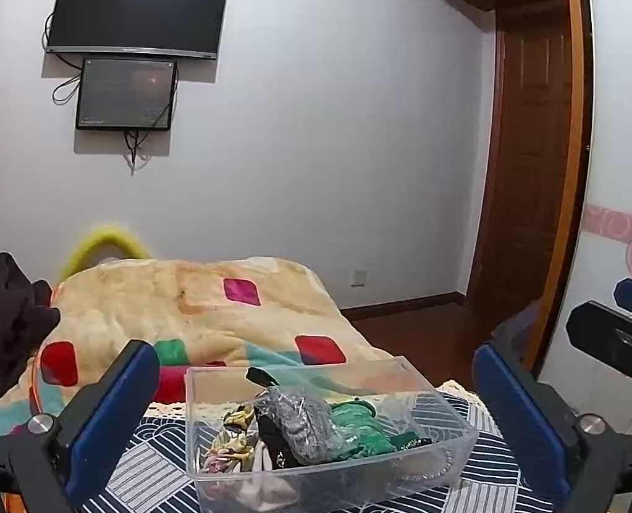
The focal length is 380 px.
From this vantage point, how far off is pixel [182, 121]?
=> 1.43 m
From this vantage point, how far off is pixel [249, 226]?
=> 1.71 m
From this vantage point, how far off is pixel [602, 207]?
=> 1.06 m
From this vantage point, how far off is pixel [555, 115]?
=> 1.70 m
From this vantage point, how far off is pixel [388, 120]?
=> 1.88 m
